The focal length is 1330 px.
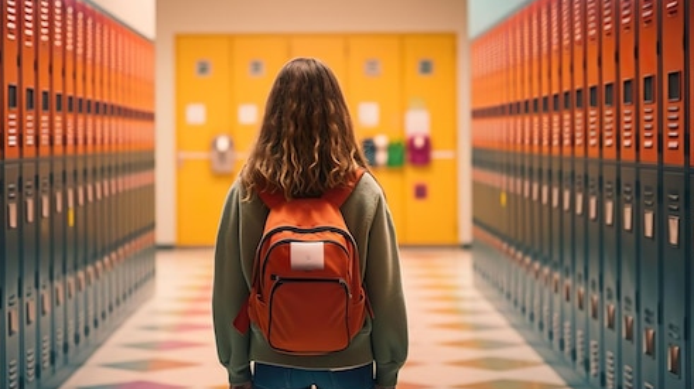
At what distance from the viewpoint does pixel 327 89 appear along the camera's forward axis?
3546 millimetres

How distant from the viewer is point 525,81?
9.59 metres

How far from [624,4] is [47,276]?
3.40 meters

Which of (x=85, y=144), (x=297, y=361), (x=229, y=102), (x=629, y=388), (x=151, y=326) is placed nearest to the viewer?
(x=297, y=361)

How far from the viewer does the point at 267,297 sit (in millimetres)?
3382

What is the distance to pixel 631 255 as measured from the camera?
613 cm

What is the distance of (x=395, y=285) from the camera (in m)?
3.57

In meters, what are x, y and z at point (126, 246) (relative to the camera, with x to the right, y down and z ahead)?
(-1.77, 0.42, 10.68)

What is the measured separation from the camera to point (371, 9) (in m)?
16.5

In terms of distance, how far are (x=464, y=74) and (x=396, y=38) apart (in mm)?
950

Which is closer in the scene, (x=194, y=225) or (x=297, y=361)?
(x=297, y=361)

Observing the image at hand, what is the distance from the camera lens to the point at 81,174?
8.47m

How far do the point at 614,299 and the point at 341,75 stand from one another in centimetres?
1025

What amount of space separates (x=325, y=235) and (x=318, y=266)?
8 cm

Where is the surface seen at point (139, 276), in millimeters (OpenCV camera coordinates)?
(-1797, 709, 11506)

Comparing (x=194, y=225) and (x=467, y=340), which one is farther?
(x=194, y=225)

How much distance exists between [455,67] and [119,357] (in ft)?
28.7

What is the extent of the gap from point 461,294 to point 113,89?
3996 millimetres

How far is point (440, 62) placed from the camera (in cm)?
1665

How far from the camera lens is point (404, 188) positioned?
16661 millimetres

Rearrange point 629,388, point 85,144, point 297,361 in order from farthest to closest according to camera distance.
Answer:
point 85,144, point 629,388, point 297,361

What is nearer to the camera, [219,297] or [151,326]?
[219,297]

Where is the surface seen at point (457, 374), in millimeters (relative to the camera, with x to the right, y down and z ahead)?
(673, 1096, 8158)
